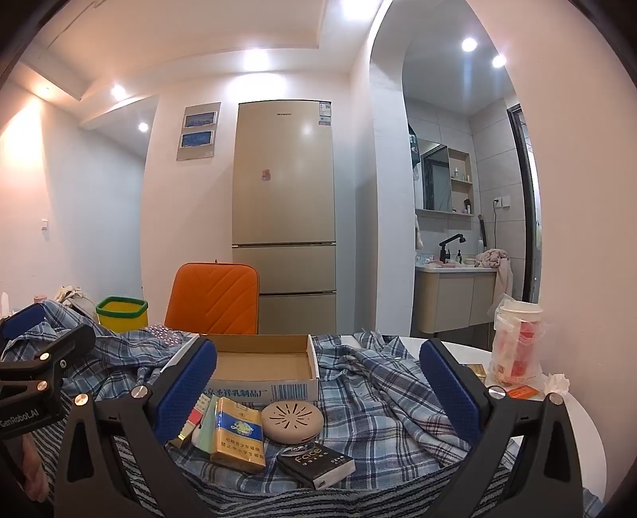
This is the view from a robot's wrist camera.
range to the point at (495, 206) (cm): 163.1
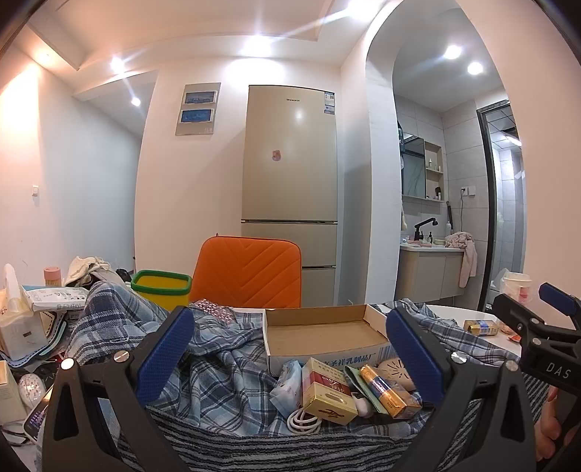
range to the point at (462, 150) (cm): 165.8
